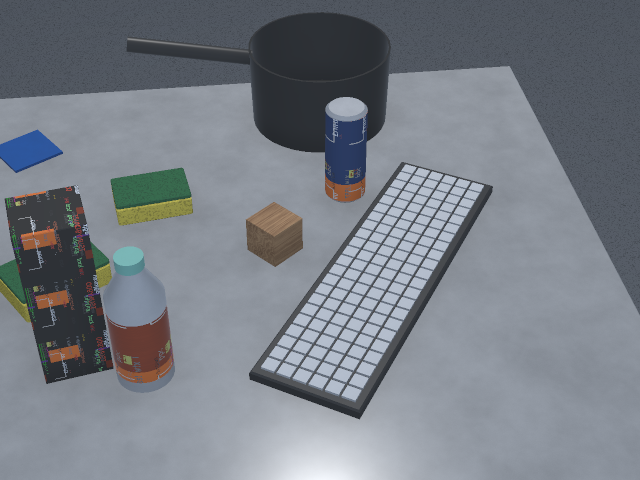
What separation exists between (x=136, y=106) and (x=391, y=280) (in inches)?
21.35

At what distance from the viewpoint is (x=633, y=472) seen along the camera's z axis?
1.02 metres

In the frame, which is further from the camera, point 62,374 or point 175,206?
point 175,206

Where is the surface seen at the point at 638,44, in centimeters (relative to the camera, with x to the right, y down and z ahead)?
(99.9, -61.3, 325.2)

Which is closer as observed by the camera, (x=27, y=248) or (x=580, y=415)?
(x=27, y=248)

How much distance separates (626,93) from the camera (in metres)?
3.03

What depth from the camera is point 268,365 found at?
3.654 feet

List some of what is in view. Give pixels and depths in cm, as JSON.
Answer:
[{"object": "sponge", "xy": [151, 196], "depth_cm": 132.0}, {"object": "bottle", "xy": [138, 324], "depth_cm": 104.3}]

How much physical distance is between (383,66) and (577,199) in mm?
317

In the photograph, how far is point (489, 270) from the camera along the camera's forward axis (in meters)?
1.26

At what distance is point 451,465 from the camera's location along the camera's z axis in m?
1.03

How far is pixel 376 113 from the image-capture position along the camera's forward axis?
57.45 inches

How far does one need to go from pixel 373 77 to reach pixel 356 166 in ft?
0.51

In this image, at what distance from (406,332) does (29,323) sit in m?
0.43

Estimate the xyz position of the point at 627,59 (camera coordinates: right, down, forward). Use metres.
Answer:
(0.943, -0.553, 3.180)

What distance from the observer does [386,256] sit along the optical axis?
1.25 m

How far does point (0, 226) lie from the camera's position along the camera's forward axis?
132.5cm

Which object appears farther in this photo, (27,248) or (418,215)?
(418,215)
